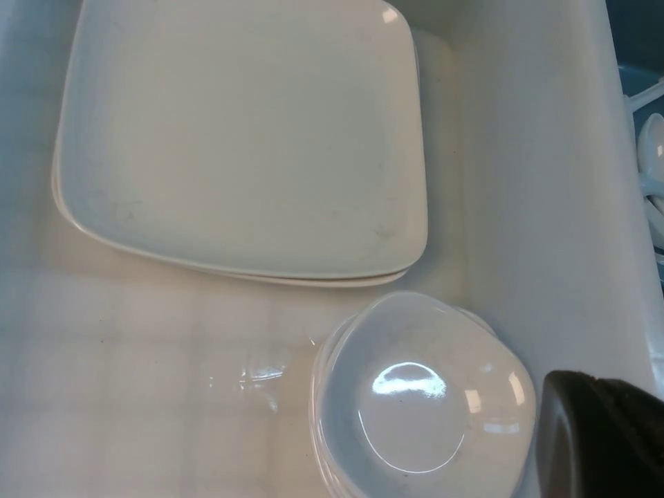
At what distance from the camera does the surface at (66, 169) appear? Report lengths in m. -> Close to 0.366 m.
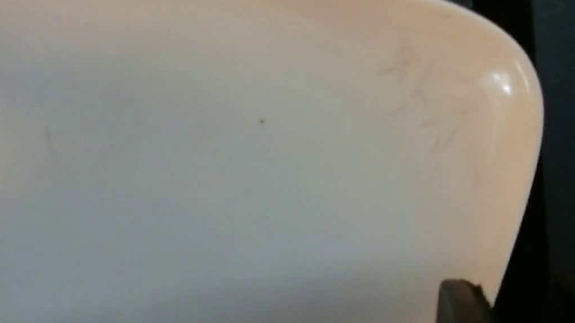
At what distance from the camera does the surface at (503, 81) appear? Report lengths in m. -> Close to 0.198 m.
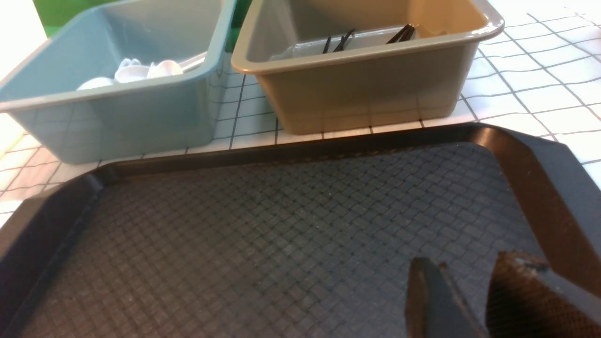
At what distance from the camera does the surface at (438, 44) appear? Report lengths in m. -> Close to 0.336 m.
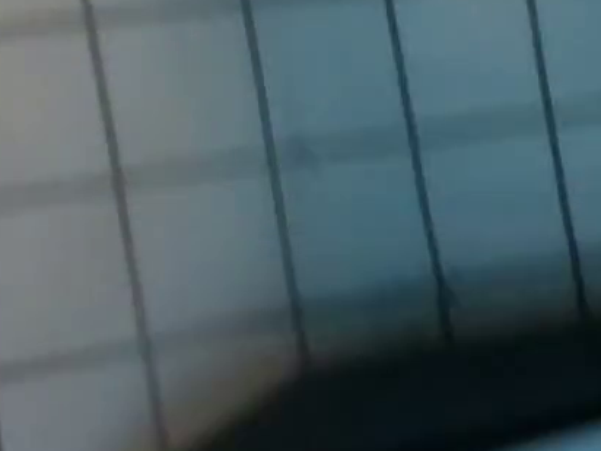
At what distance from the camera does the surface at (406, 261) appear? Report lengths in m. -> Close to 0.354 m.
